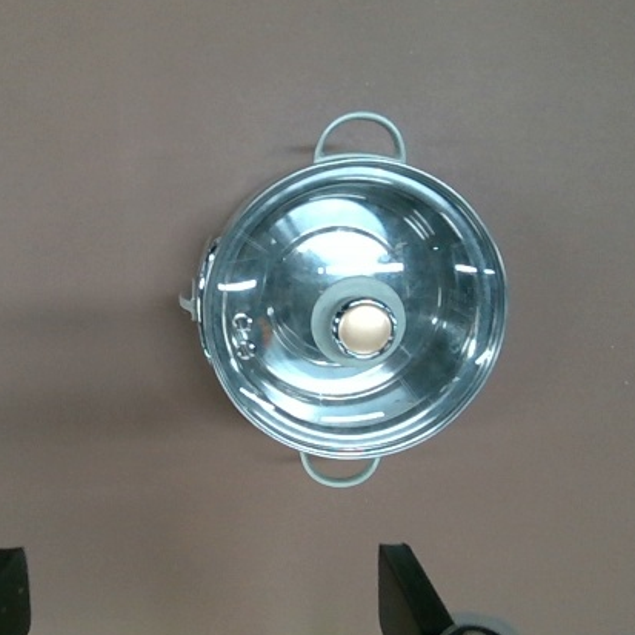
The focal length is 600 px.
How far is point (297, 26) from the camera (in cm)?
55.0
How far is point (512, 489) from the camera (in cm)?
63.9
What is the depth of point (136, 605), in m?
0.68
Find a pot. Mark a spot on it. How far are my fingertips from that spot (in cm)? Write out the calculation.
Where the fingertips would meet: at (204, 555), depth ≈ 16.4 cm
Pot: at (348, 302), depth ≈ 43.2 cm
Ahead = object depth − fingertip depth = 43.2 − 16.4 = 26.8 cm
Right of the fingertips ≈ 8.6 cm
Down from the fingertips ≈ -8.7 cm
Total distance = √(ahead² + right² + down²) = √(26.8² + 8.6² + (-8.7)²) = 29.5 cm
